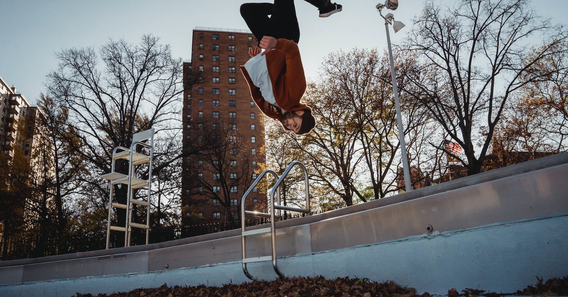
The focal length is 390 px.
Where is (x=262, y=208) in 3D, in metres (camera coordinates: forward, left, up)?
(37.34, 2.04, -5.64)

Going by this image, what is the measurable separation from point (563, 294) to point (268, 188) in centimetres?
2477

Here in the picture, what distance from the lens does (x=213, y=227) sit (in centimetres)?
1339

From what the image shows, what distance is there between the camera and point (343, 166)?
26.1 metres

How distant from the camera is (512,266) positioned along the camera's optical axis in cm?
319

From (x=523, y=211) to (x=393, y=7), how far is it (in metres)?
16.1

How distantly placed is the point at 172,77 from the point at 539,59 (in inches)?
887

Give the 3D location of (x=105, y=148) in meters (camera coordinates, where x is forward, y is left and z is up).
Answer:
(26.64, 12.03, 0.03)

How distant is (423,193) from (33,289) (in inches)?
323

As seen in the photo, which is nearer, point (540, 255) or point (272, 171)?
point (540, 255)

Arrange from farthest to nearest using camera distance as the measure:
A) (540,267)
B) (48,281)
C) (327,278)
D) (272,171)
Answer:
(48,281), (272,171), (327,278), (540,267)

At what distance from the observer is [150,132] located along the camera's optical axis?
9.56 metres

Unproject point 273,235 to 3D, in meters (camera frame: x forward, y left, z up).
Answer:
(4.84, 0.13, -1.07)

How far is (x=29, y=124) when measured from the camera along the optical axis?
91.9ft

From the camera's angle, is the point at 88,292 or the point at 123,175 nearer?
the point at 88,292

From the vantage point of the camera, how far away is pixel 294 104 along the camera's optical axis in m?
4.41

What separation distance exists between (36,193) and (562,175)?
106ft

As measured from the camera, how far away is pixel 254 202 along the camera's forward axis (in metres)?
63.0

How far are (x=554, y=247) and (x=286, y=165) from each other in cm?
2569

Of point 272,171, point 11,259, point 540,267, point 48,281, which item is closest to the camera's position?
point 540,267

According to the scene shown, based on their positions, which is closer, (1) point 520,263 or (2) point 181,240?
(1) point 520,263

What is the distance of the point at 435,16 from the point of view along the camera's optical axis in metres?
22.4

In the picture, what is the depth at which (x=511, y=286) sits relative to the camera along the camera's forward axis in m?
3.17
